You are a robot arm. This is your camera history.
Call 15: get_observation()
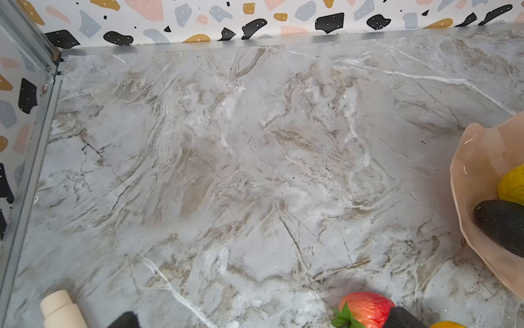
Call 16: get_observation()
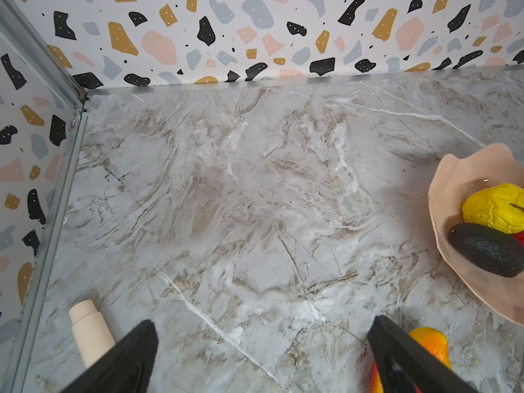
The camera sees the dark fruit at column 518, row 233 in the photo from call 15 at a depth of 29.3 centimetres.
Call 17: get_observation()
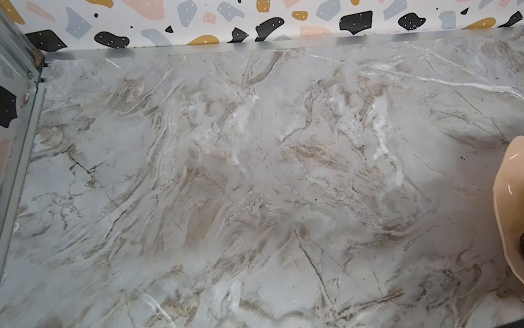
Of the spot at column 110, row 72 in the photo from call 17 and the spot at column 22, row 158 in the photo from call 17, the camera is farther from the spot at column 110, row 72 in the photo from call 17.
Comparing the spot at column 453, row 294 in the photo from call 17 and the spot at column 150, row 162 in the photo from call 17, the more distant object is the spot at column 150, row 162 in the photo from call 17.
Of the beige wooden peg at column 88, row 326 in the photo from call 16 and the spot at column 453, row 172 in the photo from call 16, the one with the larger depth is the spot at column 453, row 172 in the photo from call 16.
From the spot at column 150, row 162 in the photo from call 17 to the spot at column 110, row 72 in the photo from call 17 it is 16.4 centimetres.
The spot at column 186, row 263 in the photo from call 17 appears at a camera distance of 31.6 centimetres.
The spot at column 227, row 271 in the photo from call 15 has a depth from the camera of 30.1 centimetres.
